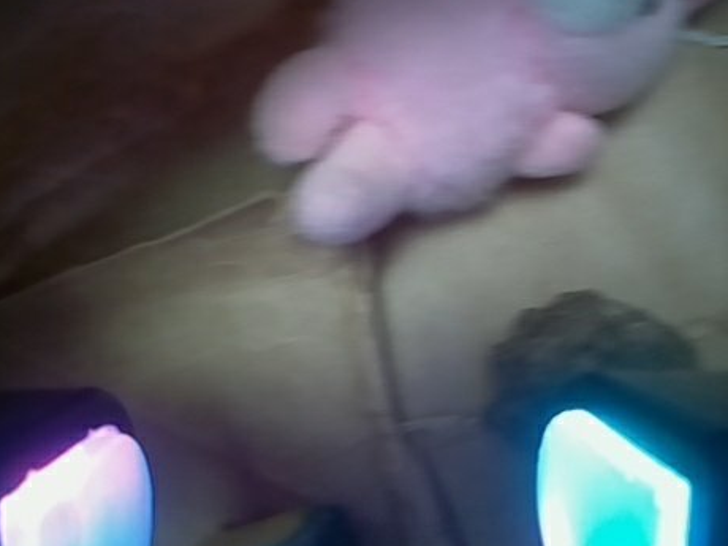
Which is more close to camera, point (534, 285) or point (391, 182)? -> point (391, 182)
Compute the depth of point (252, 447) in camera coordinates. -> 10.2 centimetres
In three-dimensional space, how far apart are point (534, 285) and point (252, 447)? -> 6.3 centimetres
Is the separation between point (193, 193) and the camera under 7 centimetres? Reply YES or NO. -> NO
Would point (314, 396) be more than 20 centimetres from the camera in this shot? Reply YES or NO. -> NO
Quick one: depth of point (111, 195)? -> 10.4 centimetres
Depth of point (225, 51) from the viewer? -> 9.4 centimetres
From point (225, 51), how far is point (111, 195)? -> 3.8 centimetres
